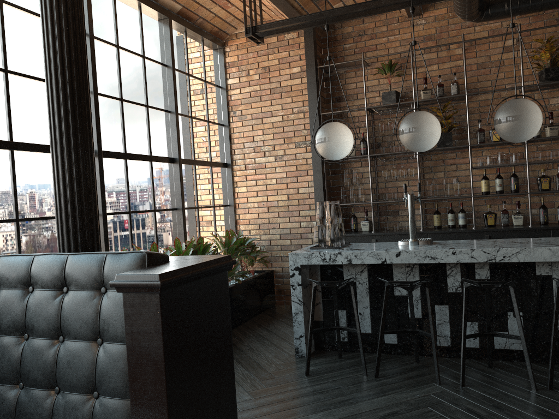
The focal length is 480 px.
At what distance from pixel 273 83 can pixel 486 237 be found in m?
3.15

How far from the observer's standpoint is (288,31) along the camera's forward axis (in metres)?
4.48

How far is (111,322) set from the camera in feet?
5.37

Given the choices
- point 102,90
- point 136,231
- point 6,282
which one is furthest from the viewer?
point 136,231

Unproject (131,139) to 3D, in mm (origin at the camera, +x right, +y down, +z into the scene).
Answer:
(-1443, -683, 4714)

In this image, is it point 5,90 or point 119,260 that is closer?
point 119,260

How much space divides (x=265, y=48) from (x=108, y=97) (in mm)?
2489

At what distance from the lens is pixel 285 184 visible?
619 centimetres

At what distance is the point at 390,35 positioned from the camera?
19.8 ft

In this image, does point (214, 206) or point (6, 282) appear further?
point (214, 206)

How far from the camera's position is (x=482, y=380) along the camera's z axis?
338 centimetres

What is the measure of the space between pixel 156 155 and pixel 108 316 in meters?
3.63

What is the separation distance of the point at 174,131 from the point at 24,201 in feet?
6.76

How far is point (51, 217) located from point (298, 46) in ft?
12.2

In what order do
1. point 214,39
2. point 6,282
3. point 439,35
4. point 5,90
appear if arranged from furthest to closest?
point 214,39, point 439,35, point 5,90, point 6,282

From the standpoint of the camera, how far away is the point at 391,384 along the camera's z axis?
3415 millimetres

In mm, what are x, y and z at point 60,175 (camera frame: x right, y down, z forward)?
(-1044, -163, 2311)

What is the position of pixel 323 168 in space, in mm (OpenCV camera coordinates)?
(550, -509, 6056)

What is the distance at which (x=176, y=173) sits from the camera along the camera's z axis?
17.5ft

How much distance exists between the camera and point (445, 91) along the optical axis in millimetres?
5806

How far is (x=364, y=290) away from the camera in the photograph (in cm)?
410

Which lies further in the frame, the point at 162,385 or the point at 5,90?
the point at 5,90

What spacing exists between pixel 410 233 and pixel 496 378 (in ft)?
4.14
